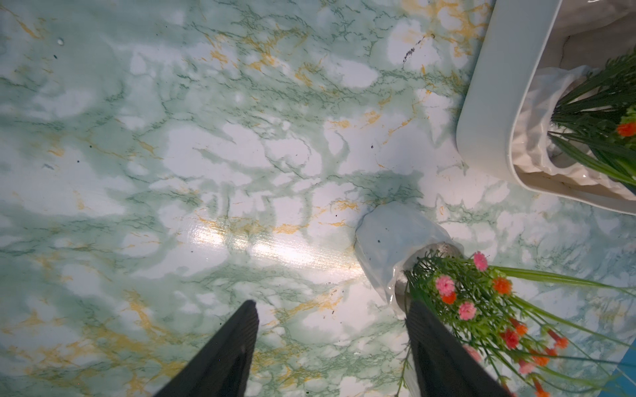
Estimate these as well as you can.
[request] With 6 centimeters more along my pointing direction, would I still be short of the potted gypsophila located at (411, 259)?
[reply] Yes.
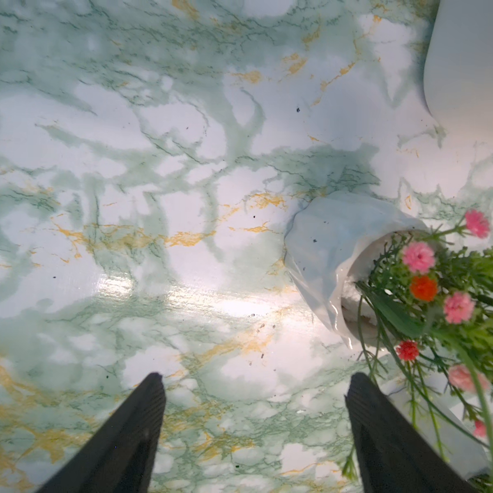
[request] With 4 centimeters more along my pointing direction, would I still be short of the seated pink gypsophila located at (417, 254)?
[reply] No.
